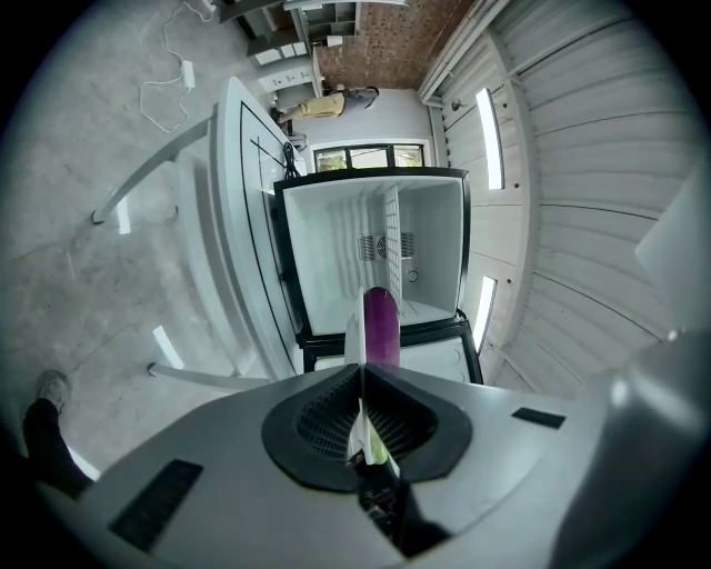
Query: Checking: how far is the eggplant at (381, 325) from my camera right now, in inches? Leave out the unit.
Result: 6.4
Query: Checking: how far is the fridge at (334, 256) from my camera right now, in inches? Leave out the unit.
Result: 23.6
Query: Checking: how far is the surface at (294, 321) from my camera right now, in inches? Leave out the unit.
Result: 17.7
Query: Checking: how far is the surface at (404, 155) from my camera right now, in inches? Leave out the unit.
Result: 111.9
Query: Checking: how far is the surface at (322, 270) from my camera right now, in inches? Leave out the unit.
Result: 23.9
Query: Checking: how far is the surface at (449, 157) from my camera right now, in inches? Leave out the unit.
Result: 98.0
